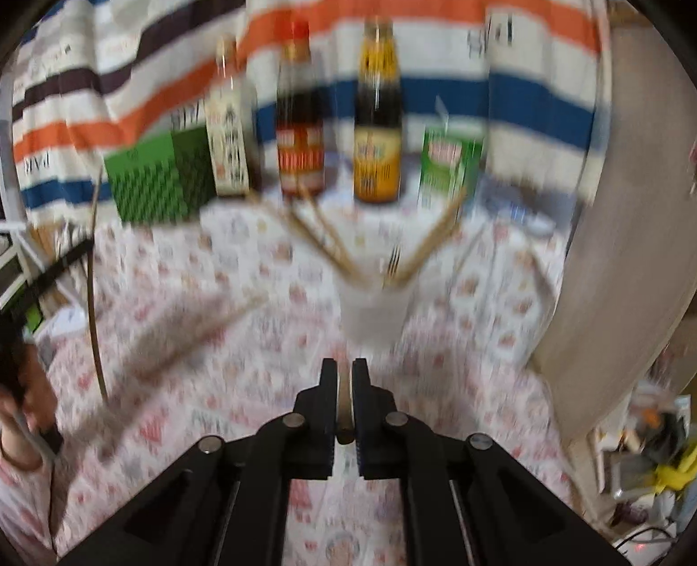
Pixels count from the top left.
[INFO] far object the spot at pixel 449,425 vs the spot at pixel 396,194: The spot at pixel 396,194
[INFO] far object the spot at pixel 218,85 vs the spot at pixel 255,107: The spot at pixel 255,107
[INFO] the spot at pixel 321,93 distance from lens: 29.4 cm
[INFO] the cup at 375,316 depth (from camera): 29.0 cm
